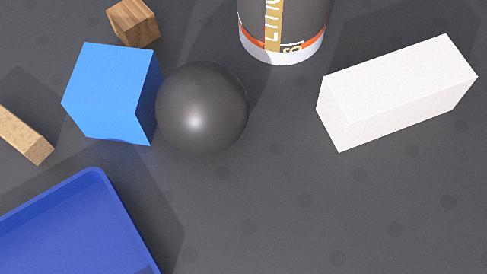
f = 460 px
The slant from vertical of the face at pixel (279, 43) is 0 degrees.
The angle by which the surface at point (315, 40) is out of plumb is 1 degree.
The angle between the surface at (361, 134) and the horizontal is 90 degrees.
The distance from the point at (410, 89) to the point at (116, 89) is 0.171 m.
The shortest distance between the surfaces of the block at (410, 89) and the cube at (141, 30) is 0.127 m.
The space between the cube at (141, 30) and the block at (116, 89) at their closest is 0.026 m.
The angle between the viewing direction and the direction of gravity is 26 degrees.
